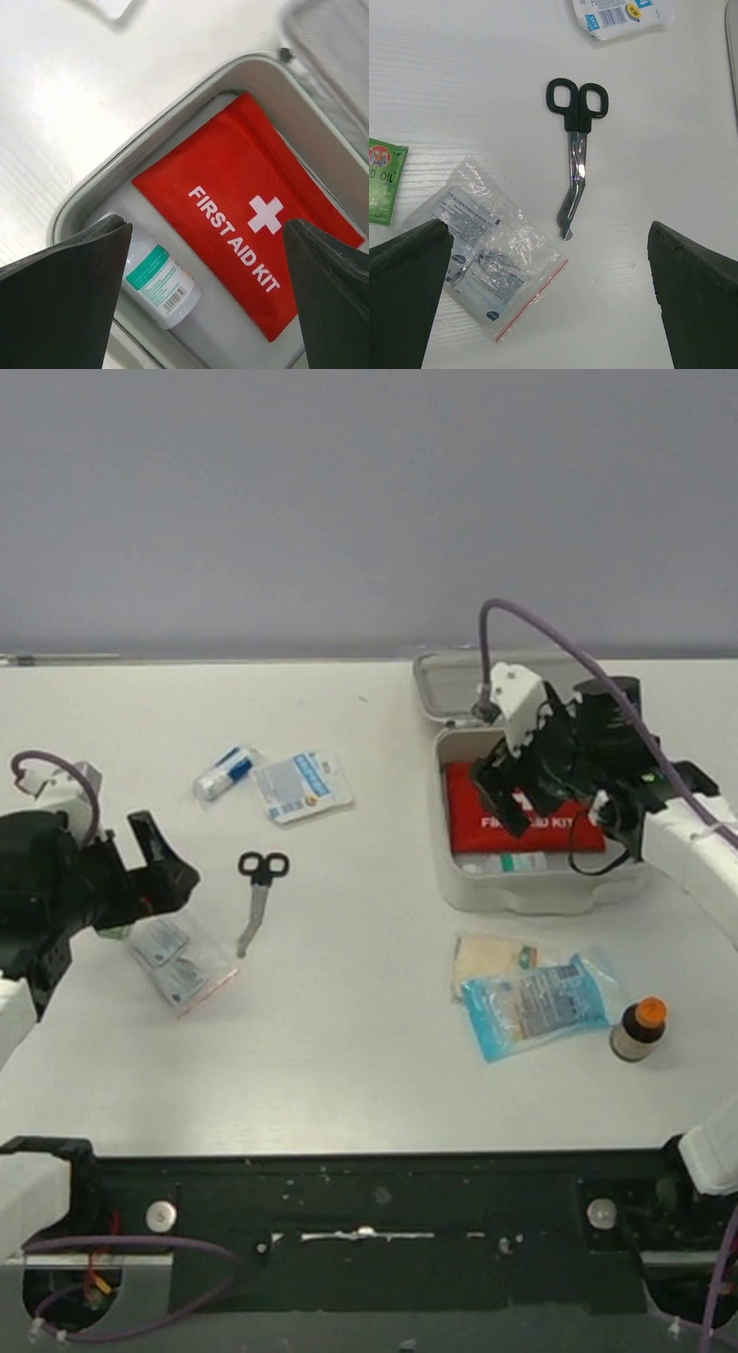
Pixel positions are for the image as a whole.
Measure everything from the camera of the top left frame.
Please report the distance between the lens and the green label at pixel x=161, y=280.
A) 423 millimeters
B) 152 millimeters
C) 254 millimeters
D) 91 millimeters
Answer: C
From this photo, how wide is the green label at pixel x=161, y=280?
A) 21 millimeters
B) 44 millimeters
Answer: B
